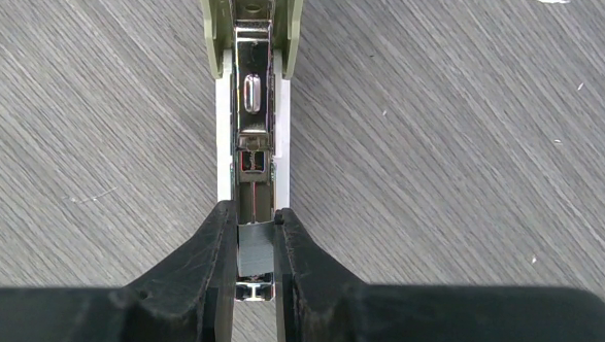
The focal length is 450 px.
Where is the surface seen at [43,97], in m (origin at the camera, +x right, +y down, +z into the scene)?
(-0.109, -0.031, 0.178)

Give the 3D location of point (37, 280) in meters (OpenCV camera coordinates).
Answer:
(-0.117, 0.049, 0.188)

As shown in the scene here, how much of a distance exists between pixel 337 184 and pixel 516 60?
0.093 metres

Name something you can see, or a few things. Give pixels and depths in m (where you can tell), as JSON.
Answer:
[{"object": "silver channel", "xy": [255, 97], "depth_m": 0.149}, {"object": "small dark-grey strip", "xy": [255, 248]}]

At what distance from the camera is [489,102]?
7.83 inches

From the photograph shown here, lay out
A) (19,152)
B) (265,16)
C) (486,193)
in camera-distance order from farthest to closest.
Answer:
(486,193) > (19,152) > (265,16)

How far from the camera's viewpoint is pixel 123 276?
0.629 ft

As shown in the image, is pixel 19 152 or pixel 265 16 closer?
pixel 265 16

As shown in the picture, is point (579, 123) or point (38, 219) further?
point (579, 123)

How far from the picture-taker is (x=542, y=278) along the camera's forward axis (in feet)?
0.698

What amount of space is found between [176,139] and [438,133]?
0.113 metres

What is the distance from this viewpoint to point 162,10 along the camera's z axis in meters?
0.179

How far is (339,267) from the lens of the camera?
94 millimetres

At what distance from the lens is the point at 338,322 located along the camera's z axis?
0.137 ft

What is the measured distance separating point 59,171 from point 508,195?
0.646 feet

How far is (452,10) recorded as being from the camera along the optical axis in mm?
192

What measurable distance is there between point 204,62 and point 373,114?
0.246ft

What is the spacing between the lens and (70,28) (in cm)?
17.5
